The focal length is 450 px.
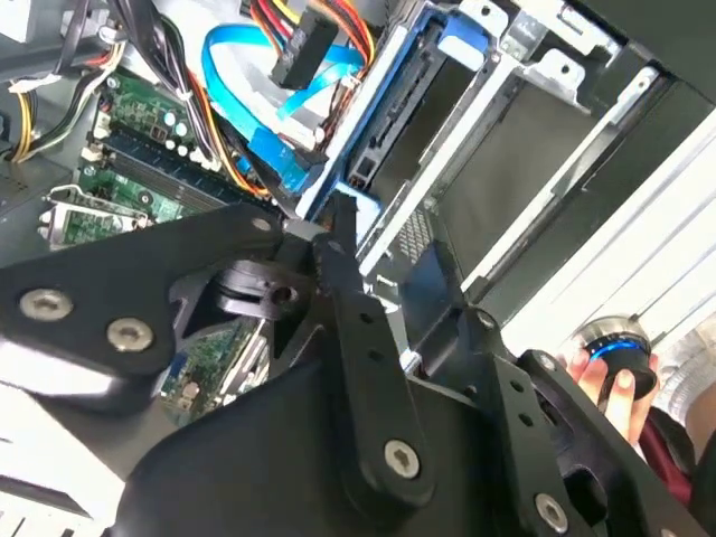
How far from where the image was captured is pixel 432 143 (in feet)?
0.59

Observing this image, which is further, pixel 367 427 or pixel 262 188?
pixel 262 188

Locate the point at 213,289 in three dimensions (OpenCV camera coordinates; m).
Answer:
(-0.031, 0.005, 0.098)

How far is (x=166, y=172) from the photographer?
0.988 feet

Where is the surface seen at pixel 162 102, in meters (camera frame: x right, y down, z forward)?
(-0.134, -0.114, 0.307)

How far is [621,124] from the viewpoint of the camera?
15.7 centimetres

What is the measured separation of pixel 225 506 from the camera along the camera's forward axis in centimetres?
5.4

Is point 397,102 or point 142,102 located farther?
point 142,102

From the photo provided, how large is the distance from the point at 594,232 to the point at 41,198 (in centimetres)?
34.8

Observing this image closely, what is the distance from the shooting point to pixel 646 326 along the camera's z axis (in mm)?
417

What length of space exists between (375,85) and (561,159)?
0.284 feet

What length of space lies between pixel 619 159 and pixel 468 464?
0.439 feet

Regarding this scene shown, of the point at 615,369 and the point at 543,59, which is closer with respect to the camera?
the point at 543,59

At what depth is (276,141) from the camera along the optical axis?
0.14 meters

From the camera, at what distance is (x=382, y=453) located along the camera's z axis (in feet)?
0.20

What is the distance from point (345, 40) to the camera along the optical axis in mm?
218

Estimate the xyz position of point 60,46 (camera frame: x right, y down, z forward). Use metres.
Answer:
(-0.158, -0.118, 0.235)

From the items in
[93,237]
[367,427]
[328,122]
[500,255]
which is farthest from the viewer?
[93,237]

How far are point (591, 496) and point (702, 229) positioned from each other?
14.65 inches

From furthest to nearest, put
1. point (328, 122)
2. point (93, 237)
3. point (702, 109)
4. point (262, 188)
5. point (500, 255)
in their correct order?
point (93, 237) → point (262, 188) → point (328, 122) → point (500, 255) → point (702, 109)

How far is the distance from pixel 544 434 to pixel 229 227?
7.7 cm

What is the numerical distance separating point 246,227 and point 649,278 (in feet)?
1.33

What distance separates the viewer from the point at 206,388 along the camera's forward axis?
42.8cm
